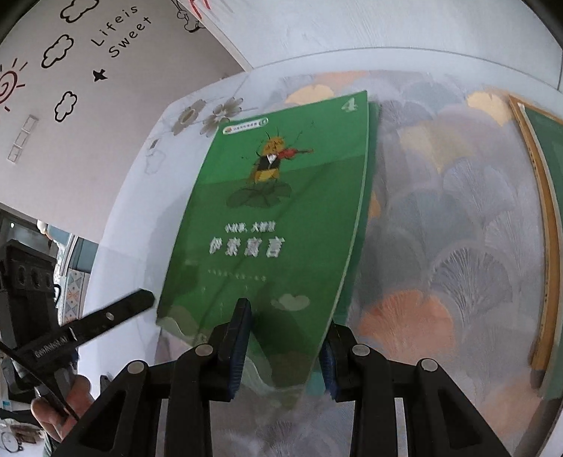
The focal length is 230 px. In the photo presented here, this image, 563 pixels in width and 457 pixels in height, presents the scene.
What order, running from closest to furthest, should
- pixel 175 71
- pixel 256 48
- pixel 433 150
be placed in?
pixel 433 150 < pixel 256 48 < pixel 175 71

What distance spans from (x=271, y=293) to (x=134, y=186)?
14.99 inches

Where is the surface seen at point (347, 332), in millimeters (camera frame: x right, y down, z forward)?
(28, 43, 88)

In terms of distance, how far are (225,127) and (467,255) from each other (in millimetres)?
247

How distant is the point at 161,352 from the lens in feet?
0.572

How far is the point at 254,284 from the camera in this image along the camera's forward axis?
0.139 m

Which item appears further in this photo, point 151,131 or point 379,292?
point 151,131

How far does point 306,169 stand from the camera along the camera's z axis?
0.159 m

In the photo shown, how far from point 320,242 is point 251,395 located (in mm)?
111

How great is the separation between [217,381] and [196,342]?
93 mm

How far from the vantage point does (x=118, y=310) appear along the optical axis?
13.5cm

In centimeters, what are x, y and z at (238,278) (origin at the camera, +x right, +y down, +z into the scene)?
(-2.8, 3.2, 14.7)

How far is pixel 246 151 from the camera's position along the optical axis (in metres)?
0.198

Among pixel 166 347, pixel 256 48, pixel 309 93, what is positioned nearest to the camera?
pixel 166 347

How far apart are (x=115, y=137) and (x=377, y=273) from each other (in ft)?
4.674

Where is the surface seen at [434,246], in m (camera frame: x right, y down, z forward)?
(0.085, 0.008, 0.107)

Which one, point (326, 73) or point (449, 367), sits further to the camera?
point (326, 73)

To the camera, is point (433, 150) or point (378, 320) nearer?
point (378, 320)

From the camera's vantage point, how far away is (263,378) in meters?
0.115

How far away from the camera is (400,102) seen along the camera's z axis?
0.161 metres

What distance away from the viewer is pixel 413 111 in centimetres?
15.2

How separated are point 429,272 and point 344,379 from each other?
76 millimetres

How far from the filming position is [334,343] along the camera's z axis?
0.264 ft
